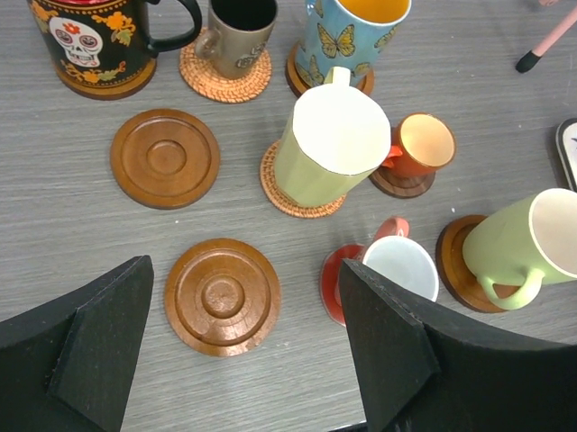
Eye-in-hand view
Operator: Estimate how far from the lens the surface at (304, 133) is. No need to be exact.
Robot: Approximately 31 centimeters.
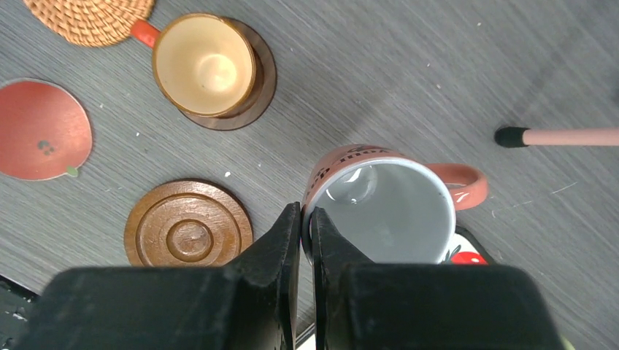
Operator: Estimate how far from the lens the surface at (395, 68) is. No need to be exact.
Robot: Approximately 28 centimeters.
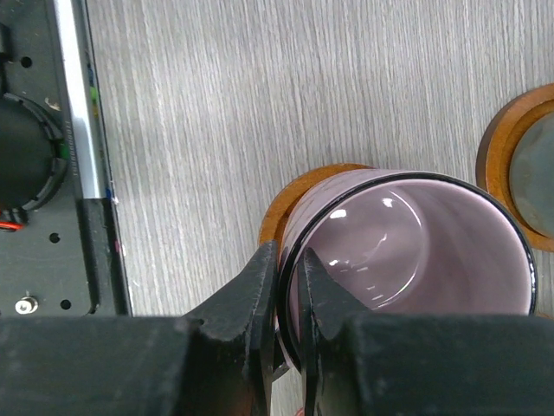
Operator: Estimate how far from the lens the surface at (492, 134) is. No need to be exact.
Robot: Approximately 23 centimeters.
